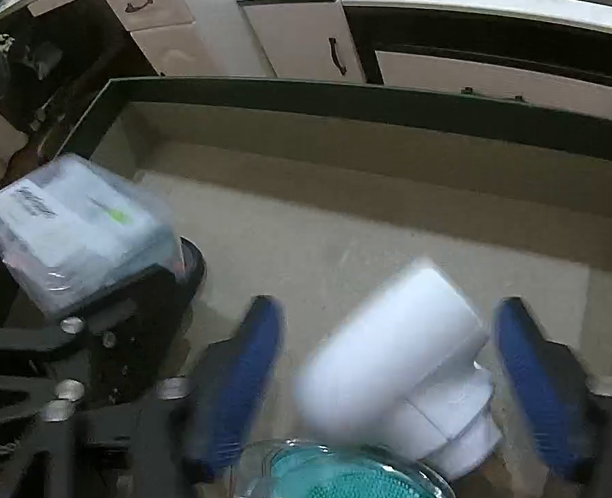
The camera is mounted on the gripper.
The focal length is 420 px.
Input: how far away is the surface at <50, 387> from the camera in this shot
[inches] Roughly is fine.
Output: 4 inches or so.
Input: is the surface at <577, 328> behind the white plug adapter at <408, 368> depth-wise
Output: yes
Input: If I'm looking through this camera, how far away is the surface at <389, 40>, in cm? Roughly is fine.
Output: 88 centimeters.
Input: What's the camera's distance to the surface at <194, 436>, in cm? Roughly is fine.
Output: Estimated at 7 centimeters.
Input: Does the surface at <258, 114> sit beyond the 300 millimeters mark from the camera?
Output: no
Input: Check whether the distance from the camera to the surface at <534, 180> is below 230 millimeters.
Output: yes
